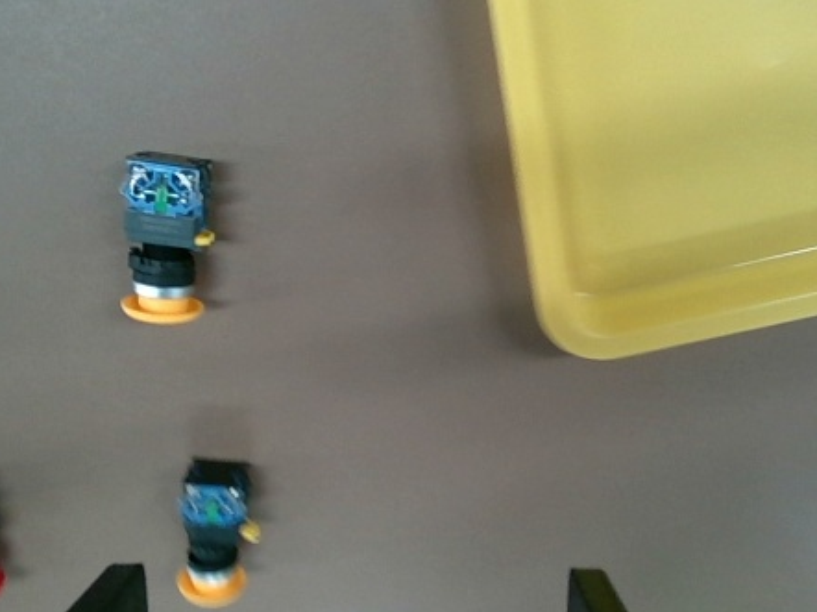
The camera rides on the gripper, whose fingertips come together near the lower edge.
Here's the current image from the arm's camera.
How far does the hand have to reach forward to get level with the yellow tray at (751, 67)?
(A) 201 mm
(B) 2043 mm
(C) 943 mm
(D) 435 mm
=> (A)
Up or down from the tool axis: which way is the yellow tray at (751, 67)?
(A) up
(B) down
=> (A)
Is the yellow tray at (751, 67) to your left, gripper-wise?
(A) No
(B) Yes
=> (A)
